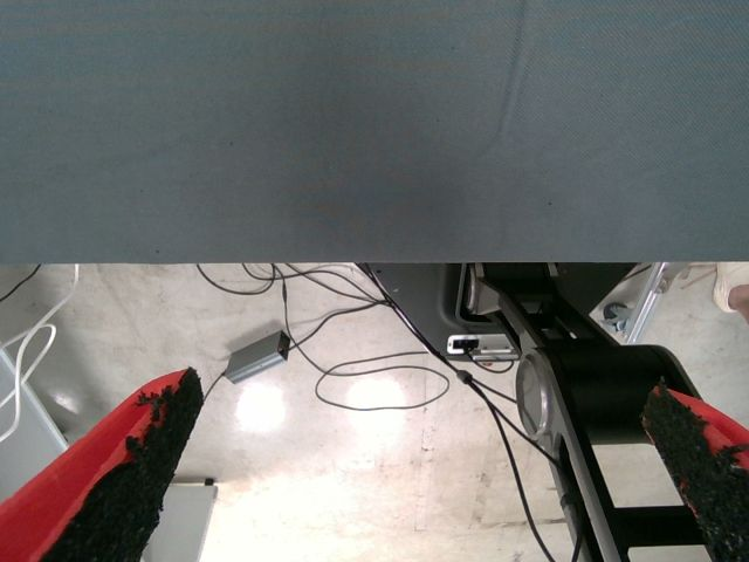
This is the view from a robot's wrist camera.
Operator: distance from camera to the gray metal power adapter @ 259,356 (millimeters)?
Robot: 1471
